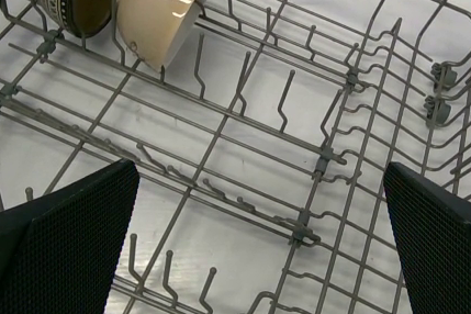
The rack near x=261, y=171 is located 28 cm from the end effector's fingertips.
